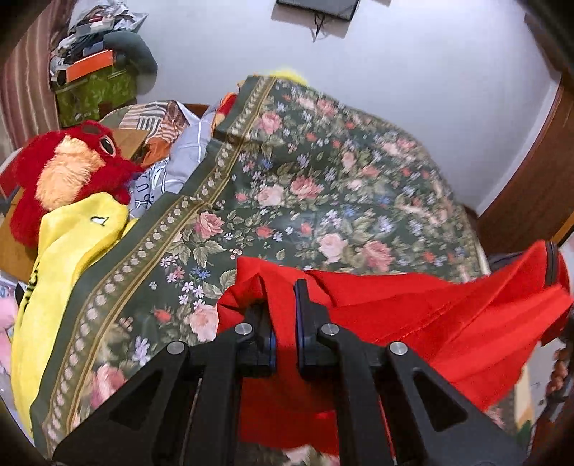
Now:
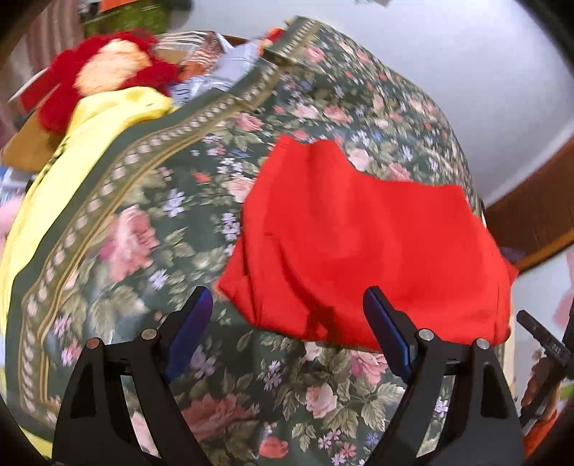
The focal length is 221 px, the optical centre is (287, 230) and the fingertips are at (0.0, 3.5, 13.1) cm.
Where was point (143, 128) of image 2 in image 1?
[97, 269]
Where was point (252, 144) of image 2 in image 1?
[213, 255]
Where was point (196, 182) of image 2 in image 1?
[158, 324]
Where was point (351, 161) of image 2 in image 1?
[322, 252]
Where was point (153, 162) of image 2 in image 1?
[113, 312]
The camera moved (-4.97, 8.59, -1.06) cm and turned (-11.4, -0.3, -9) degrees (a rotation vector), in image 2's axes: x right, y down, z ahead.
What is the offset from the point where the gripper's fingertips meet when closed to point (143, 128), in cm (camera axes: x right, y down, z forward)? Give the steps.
Same point in image 1: (97, 269)
Lens distortion: too large to triangulate
Depth by eye ≈ 17.8 cm
Right of the camera ≈ -15.3 cm
Down from the camera ≈ -10.9 cm
Offset = (right, down, depth) - fingertips = (-15.3, -10.9, 17.8) - (0.0, 3.5, 13.1) = (-15.3, -14.4, 4.7) cm
Between the fingers? no
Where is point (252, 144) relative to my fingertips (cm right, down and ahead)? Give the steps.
Same point in image 1: (213, 255)
Lens distortion: too large to triangulate
Depth by eye ≈ 30.1 cm
Right of the camera ≈ -5.1 cm
Down from the camera ≈ -12.5 cm
Offset = (right, down, depth) - fingertips = (-5.1, -12.5, 30.1) - (0.0, 3.5, 13.1) = (-5.1, -16.0, 17.0) cm
Between the fingers? no
